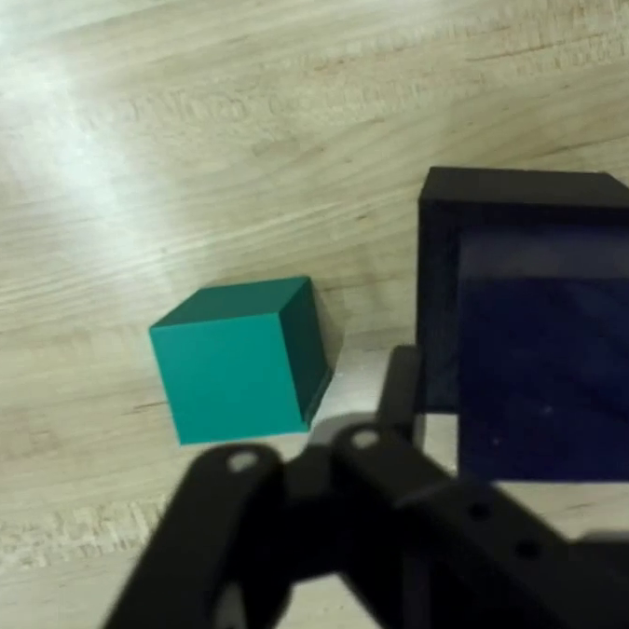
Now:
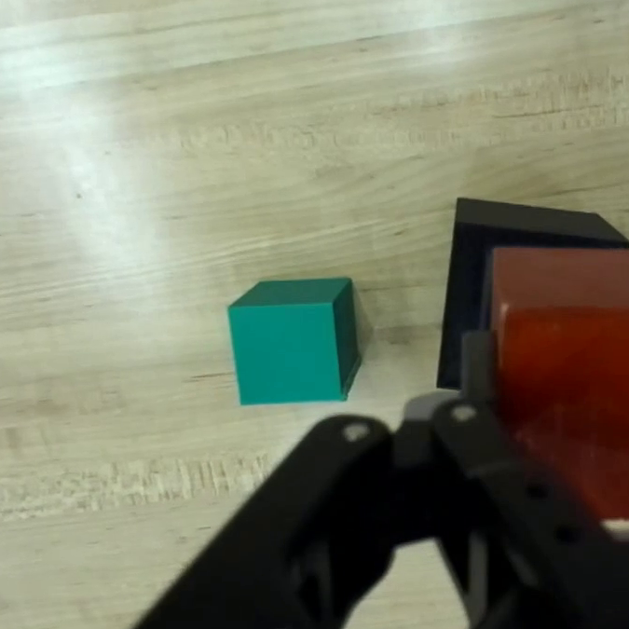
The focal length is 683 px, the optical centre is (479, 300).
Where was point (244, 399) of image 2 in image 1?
[182, 432]
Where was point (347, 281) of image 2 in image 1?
[304, 281]
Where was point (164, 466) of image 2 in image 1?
[115, 512]
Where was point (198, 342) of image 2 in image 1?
[138, 366]
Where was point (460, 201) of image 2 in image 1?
[433, 172]
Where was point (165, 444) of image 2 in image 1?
[113, 487]
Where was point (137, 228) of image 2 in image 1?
[43, 236]
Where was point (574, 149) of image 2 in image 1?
[572, 93]
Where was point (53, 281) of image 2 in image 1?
out of view
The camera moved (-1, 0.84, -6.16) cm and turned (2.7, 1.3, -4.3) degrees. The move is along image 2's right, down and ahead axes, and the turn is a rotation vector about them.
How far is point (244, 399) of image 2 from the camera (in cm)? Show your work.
Match in image 1: (182, 432)
Lens distortion: small
Corrected for the turn = (182, 432) rotated by (-2.7, -1.3, 4.3) degrees = (150, 443)
Disparity in x = 150 − 244 = -94 px
Pixels from centre = 150 − 479 = -329 px
Depth = (focal length × move right − pixels from centre × move ahead) ÷ disparity = (683 × (-1) − (-329) × (-6.16)) ÷ (-94) = (-683 − 2026.64) ÷ (-94) = -2709.64 ÷ (-94) = 28.8 cm
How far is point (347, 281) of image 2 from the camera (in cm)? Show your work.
Match in image 1: (304, 281)
Lens distortion: small
Corrected for the turn = (304, 281) rotated by (-2.7, -1.3, 4.3) degrees = (288, 299)
Disparity in x = 288 − 347 = -59 px
Pixels from centre = 288 − 479 = -191 px
Depth = (focal length × move right − pixels from centre × move ahead) ÷ disparity = (683 × (-1) − (-191) × (-6.16)) ÷ (-59) = (-683 − 1176.56) ÷ (-59) = -1859.56 ÷ (-59) = 31.5 cm
